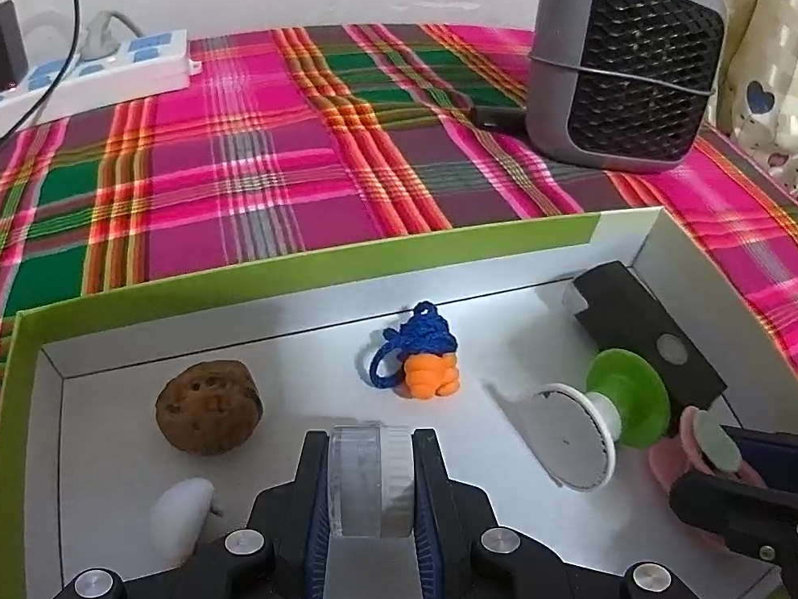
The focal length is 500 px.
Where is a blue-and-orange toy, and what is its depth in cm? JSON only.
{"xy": [424, 343], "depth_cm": 14.5}
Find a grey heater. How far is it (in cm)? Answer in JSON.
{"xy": [626, 52], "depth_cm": 19.7}
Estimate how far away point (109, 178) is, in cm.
22.3
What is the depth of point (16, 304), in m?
0.167
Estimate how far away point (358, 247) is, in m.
0.146
